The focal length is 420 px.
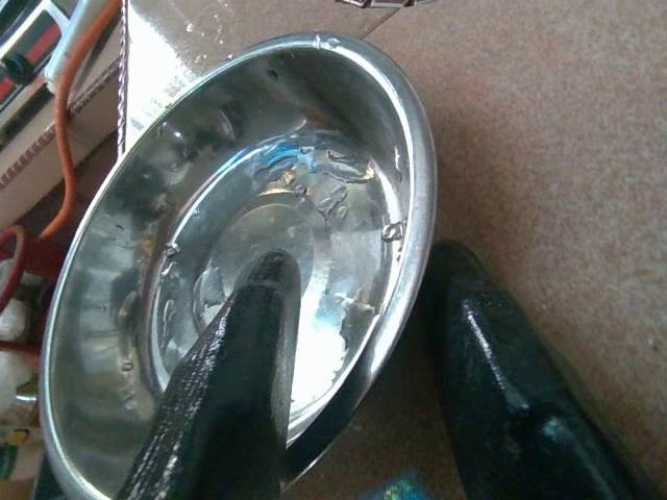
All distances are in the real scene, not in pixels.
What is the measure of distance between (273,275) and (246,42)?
17.5 centimetres

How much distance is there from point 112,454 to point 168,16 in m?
0.297

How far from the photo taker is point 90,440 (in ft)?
0.431

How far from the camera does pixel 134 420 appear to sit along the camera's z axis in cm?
14.5

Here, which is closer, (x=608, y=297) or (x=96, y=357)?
(x=608, y=297)

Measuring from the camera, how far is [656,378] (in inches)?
2.78

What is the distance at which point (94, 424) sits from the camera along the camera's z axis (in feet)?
0.455

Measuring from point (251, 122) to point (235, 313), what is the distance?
0.108m

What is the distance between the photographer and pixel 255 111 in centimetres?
15.8

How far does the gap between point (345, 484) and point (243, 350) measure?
0.162 ft

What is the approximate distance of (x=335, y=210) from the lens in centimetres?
13.8

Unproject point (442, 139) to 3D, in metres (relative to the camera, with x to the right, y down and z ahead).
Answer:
(0.031, -0.030, 0.118)

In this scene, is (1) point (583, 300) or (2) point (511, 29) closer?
(1) point (583, 300)

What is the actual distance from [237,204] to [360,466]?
10.9 cm

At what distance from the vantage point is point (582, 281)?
0.083 meters

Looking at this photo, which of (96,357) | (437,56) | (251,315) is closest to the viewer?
(251,315)

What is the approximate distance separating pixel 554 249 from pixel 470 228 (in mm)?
20

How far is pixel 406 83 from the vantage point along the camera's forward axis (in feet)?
0.324

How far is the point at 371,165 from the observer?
0.134 m

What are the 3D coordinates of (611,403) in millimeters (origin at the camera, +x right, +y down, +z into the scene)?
(49, 28, 73)

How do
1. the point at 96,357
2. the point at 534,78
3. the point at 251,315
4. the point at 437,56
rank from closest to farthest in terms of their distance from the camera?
the point at 251,315
the point at 534,78
the point at 437,56
the point at 96,357

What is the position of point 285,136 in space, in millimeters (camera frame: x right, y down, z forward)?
(-18, -42, 161)

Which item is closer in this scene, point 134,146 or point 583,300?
point 583,300
